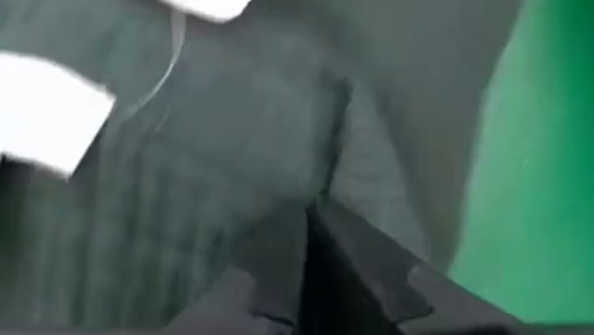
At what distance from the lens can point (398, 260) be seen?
3.00 inches

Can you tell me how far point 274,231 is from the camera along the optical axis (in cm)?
8.5

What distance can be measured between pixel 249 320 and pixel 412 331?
0.019m

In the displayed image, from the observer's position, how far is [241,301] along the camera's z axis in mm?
63

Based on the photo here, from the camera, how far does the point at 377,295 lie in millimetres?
67

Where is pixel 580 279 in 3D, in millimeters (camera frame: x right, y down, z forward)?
(84, 33, 157)

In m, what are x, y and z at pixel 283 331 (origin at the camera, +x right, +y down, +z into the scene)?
(-0.002, 0.018, 0.057)

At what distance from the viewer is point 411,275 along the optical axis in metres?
0.072

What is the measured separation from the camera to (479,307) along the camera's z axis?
0.064 meters

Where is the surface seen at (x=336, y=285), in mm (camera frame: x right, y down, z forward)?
(6, 19, 83)

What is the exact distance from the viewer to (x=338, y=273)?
8.2cm

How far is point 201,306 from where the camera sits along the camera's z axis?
0.062m

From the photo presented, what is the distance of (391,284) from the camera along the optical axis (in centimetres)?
6.9
